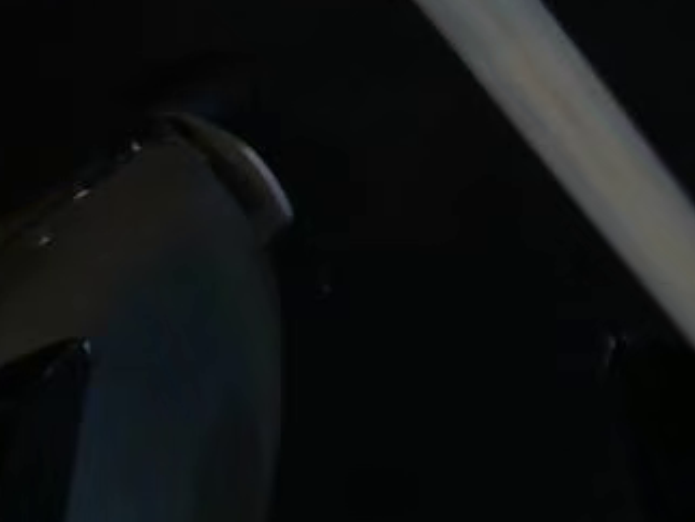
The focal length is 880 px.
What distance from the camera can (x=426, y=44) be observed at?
0.59 m

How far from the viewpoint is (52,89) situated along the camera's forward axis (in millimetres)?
571

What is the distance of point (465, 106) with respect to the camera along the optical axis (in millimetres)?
611

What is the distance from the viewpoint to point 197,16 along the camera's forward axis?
22.51 inches

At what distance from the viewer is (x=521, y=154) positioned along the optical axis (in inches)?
24.57

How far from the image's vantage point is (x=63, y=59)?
56.8 centimetres

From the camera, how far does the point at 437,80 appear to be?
60.7cm
